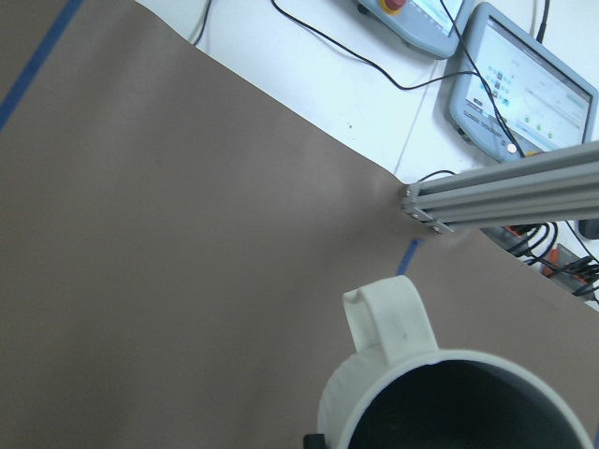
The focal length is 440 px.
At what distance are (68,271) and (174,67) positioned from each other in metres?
0.20

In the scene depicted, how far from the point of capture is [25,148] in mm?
348

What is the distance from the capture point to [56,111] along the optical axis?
359 millimetres

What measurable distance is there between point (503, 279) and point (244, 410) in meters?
0.36

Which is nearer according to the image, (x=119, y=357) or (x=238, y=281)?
(x=119, y=357)

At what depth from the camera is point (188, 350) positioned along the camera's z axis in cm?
38.9

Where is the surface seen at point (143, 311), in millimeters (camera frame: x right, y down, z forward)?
(-135, 73, 376)

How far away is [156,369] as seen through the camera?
0.38 m

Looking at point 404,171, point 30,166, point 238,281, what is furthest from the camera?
point 404,171

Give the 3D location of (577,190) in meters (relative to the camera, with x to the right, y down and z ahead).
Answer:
(0.206, -0.027, 0.322)

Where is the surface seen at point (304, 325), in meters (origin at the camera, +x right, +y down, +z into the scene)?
(0.005, 0.098, 0.437)

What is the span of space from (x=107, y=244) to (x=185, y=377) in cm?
13.5

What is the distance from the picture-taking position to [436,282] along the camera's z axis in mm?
509

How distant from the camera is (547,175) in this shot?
333 millimetres

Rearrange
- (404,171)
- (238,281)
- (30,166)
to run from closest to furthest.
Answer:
1. (30,166)
2. (238,281)
3. (404,171)

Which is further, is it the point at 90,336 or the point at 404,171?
the point at 404,171

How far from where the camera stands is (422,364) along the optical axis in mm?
159

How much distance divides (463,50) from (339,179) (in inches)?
14.07

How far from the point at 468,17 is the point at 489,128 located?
0.17m

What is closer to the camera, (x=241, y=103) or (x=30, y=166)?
(x=30, y=166)

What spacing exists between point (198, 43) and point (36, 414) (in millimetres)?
416

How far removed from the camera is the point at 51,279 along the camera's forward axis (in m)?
0.35

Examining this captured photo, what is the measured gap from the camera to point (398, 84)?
0.64 meters
